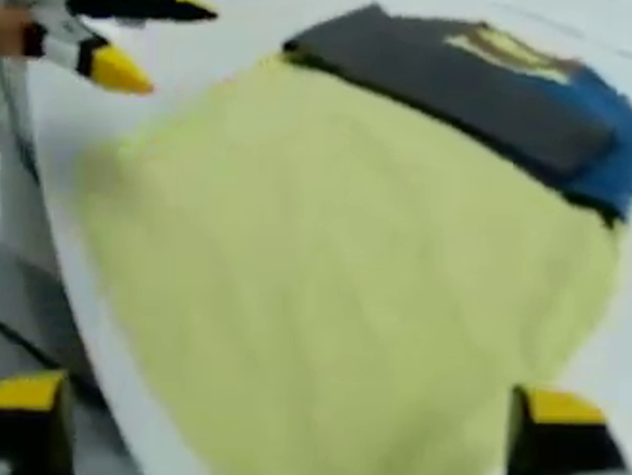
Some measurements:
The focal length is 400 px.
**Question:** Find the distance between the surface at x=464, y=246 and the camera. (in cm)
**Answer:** Roughly 20.3 cm.

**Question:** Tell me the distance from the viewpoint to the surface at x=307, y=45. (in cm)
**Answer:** It's roughly 35.0 cm from the lens.

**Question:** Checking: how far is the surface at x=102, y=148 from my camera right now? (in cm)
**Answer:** Somewhere near 31.8 cm.

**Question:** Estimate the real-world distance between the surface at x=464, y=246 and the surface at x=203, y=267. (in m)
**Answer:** Looks like 0.141 m.

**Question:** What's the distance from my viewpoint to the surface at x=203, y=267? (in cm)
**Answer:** I'd estimate 21.8 cm.

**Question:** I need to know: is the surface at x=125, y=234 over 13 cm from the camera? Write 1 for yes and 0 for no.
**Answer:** 1

